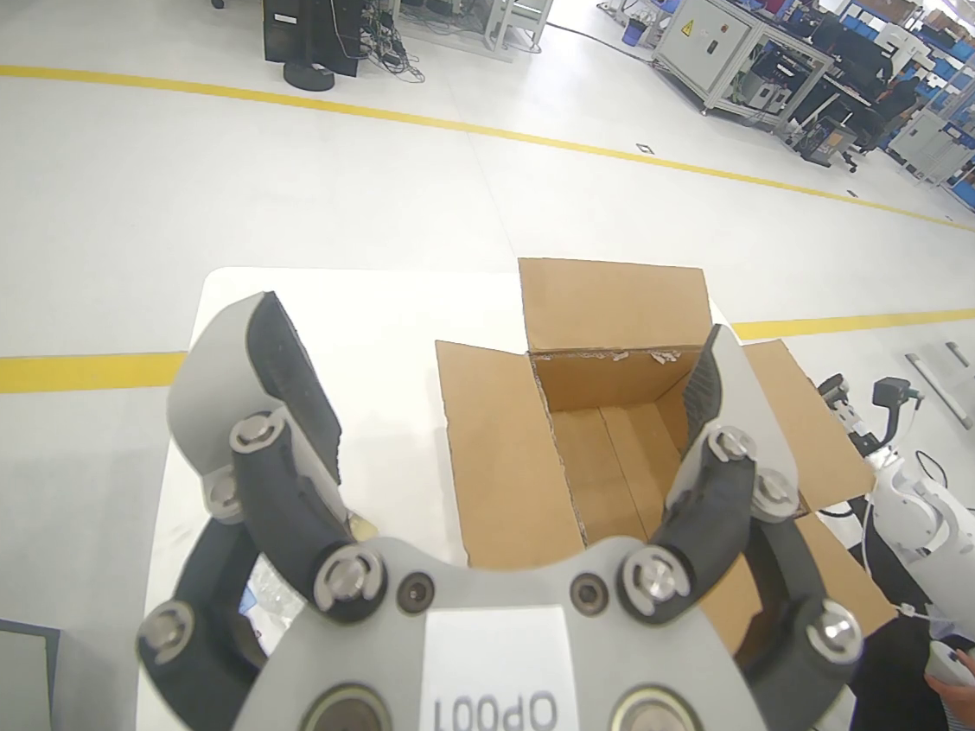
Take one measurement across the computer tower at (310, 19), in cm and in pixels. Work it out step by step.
True size ≈ 47.0 cm
Edge pixels: (264, 16), (360, 24)
Size in pixels = sqrt((360 - 264)^2 + (24 - 16)^2) = 96 px
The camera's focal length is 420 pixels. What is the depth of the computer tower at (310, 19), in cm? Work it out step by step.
Depth = focal length * true size / size in pixels = 420 * 47.0 / 96 = 205.6 cm
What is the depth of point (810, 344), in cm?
214.3
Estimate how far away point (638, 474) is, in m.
0.59
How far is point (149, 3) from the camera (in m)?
2.11
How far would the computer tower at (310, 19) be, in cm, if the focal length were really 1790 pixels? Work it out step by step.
Depth = focal length * true size / size in pixels = 1790 * 47.0 / 96 = 876.4 cm
